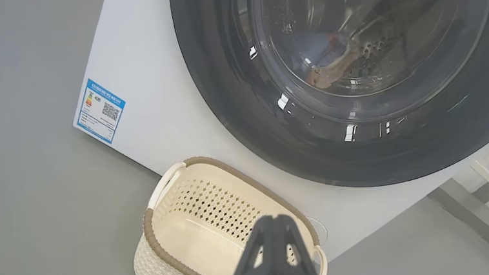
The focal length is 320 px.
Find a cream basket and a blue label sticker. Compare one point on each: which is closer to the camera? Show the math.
Cream basket: at (210, 201), depth ≈ 59.0 cm
Blue label sticker: at (101, 106), depth ≈ 52.6 cm
Depths: 52.6 < 59.0
Closer to the camera: blue label sticker
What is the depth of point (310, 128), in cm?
46.4
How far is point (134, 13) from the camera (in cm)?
42.7
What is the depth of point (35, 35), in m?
0.66
